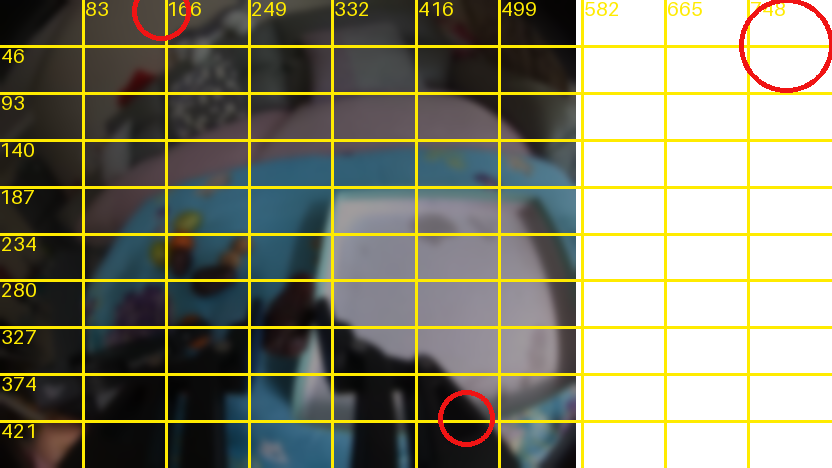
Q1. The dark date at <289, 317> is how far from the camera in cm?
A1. 12 centimetres

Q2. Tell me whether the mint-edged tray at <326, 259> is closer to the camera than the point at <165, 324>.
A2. Yes

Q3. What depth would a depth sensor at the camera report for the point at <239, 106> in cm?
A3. 75 centimetres

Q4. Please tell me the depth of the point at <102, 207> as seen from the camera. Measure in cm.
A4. 87 centimetres

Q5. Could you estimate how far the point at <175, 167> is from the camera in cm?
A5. 65 centimetres

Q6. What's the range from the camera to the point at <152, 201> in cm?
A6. 50 centimetres

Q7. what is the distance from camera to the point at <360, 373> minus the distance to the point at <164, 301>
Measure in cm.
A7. -20 centimetres

